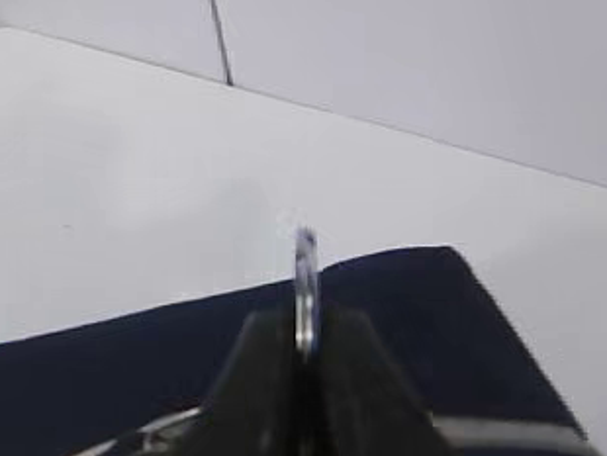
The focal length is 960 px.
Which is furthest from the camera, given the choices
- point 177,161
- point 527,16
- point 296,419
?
point 177,161

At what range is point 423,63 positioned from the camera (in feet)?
1.97

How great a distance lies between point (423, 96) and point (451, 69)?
35 mm

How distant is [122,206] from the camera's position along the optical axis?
650mm

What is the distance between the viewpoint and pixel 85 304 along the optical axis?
583 mm

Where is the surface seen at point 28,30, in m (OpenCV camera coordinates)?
(-0.250, -0.180, 0.867)

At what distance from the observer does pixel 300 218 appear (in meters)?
0.61

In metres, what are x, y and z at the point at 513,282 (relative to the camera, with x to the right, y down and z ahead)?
(0.117, 0.030, 0.538)

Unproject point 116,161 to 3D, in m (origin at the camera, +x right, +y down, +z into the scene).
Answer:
(-0.134, -0.048, 0.690)

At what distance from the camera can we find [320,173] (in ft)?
2.10

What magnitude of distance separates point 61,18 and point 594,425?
1.867ft

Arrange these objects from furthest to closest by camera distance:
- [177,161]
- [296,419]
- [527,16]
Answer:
[177,161]
[527,16]
[296,419]

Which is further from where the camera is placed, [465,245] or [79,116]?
[79,116]

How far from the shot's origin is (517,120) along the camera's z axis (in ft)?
1.92

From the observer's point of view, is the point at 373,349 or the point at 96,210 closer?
the point at 373,349

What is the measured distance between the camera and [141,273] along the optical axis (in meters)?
0.60

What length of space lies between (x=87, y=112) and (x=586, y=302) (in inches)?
16.31

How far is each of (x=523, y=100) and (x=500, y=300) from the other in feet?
0.41

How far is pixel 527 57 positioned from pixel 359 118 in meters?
0.15

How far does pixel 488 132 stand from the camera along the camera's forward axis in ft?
1.99

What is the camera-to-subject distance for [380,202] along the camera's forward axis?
1.996 feet
